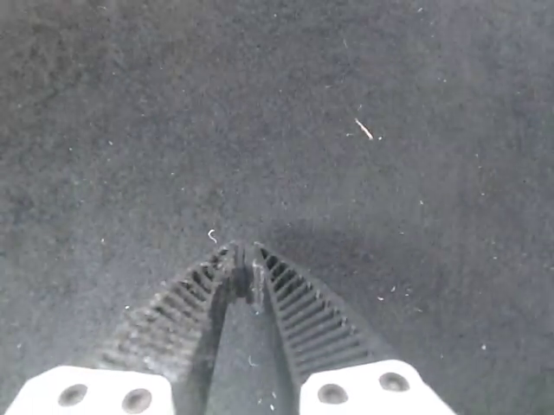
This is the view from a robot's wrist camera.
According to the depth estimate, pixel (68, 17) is 0.150 m from the camera.
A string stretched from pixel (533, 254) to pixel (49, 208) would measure 0.175 m.
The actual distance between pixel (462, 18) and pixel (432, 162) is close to 0.056 m.
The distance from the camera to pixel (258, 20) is 0.148 m.
